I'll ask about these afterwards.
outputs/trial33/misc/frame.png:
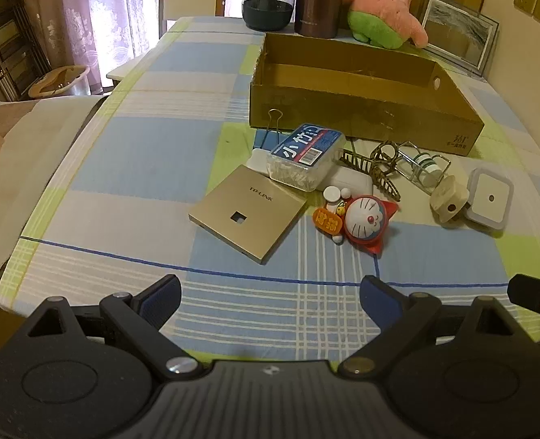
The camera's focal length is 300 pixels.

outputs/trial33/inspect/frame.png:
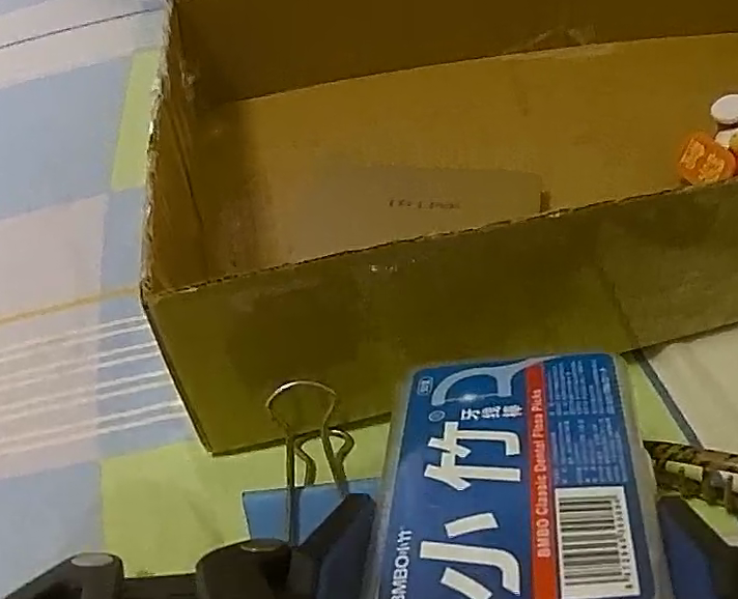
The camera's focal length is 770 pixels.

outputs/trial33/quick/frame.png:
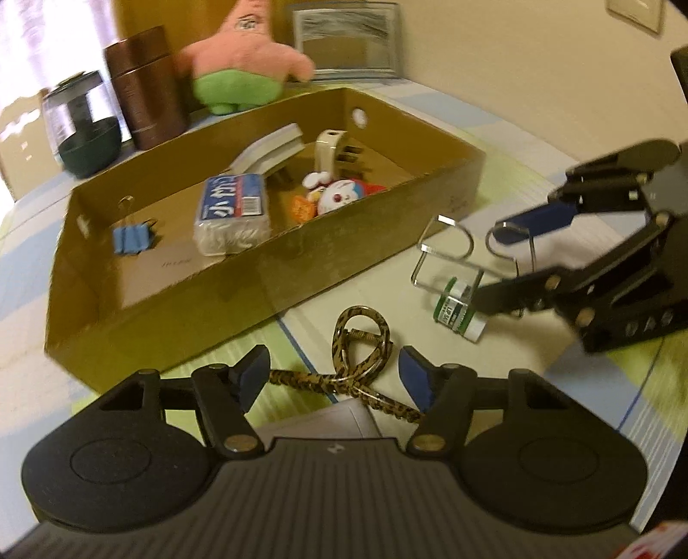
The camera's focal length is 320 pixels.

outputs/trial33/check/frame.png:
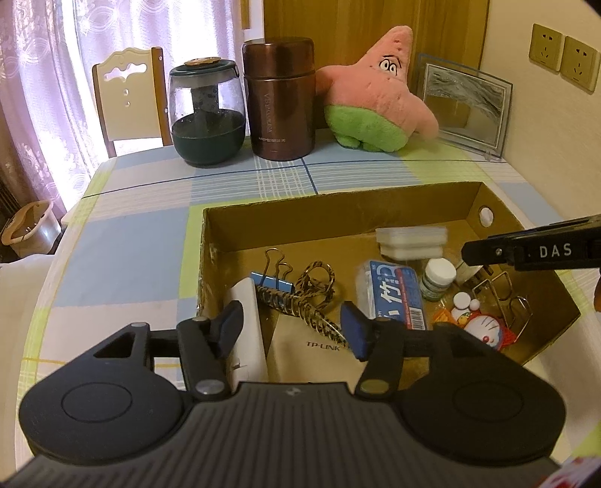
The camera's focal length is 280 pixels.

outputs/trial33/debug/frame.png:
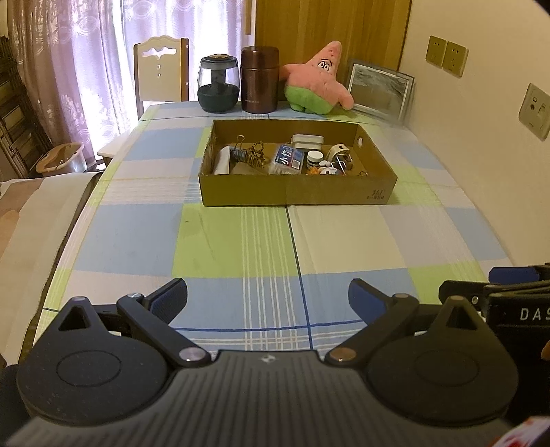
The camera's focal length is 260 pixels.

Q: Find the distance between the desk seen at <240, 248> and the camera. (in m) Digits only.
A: 0.375
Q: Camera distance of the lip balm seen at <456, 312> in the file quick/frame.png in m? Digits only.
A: 0.182
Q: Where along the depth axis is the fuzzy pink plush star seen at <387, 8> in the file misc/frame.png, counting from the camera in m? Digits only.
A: 0.534
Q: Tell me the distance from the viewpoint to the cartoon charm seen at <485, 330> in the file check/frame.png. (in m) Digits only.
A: 0.182
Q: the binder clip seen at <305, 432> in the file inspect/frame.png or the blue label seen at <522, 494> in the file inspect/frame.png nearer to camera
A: blue label
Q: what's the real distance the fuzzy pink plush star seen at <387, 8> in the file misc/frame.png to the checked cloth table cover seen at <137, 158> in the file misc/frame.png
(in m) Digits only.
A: 0.626
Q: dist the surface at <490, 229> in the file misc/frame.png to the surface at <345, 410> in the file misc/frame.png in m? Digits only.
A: 0.375
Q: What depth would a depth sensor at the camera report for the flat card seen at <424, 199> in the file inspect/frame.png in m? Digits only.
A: 0.300
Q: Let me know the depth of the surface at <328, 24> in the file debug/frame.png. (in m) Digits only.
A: 0.613
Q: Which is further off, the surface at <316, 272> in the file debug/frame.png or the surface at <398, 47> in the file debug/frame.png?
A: surface at <398, 47> in the file debug/frame.png
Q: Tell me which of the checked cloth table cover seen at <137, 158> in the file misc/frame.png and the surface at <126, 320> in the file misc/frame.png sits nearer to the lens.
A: surface at <126, 320> in the file misc/frame.png
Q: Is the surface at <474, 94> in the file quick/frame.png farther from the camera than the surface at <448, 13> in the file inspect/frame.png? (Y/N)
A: Y
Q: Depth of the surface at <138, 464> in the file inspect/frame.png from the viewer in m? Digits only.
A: 0.229
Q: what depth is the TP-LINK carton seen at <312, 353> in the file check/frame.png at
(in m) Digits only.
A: 0.217
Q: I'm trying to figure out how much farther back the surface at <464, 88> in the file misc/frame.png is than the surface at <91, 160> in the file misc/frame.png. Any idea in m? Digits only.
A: 0.220
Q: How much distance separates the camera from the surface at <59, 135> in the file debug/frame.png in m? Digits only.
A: 1.519
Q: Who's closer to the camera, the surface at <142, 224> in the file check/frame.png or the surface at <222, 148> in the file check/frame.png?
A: surface at <142, 224> in the file check/frame.png
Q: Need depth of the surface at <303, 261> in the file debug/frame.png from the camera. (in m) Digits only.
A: 0.363
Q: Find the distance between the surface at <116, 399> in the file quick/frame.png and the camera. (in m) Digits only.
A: 0.070
